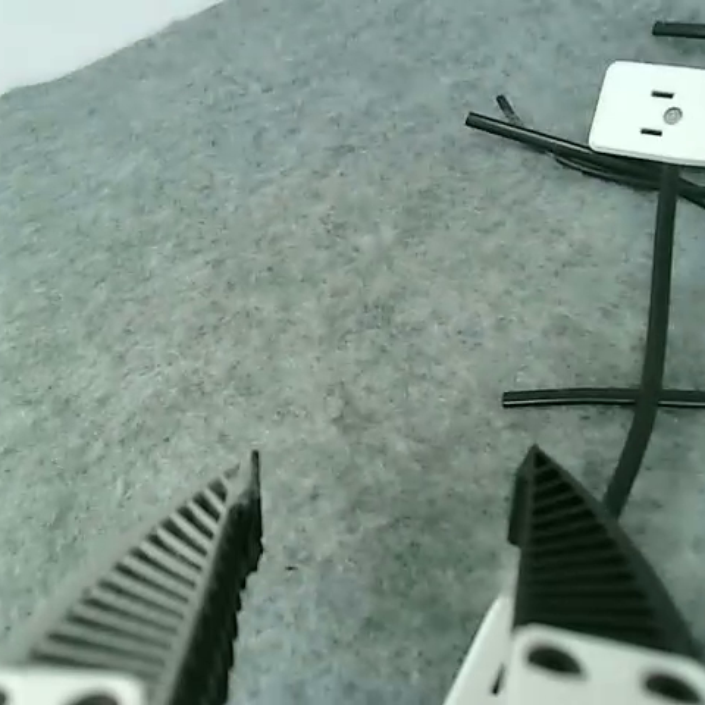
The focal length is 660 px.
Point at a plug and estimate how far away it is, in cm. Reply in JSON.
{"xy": [683, 116], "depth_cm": 21.9}
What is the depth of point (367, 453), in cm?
20.8
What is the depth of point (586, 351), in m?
0.206
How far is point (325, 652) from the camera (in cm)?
18.1
